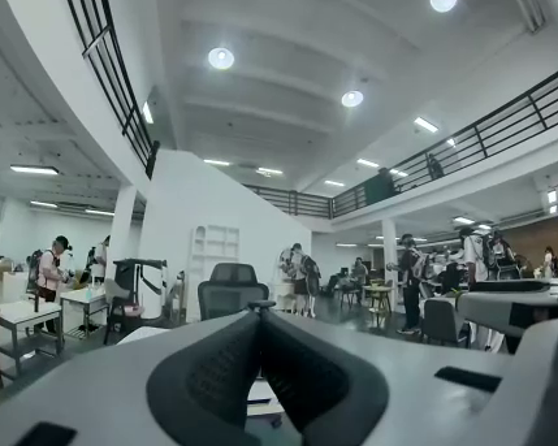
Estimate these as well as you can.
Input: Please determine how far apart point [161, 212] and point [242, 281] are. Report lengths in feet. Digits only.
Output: 11.4
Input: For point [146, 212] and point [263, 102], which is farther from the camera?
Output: point [263, 102]
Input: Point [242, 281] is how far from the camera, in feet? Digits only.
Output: 4.8
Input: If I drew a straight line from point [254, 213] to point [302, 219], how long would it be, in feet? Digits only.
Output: 9.5
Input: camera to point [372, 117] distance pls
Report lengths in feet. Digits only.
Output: 21.0
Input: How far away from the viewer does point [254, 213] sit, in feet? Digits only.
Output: 15.7
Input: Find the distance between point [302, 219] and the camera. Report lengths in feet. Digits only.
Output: 23.9
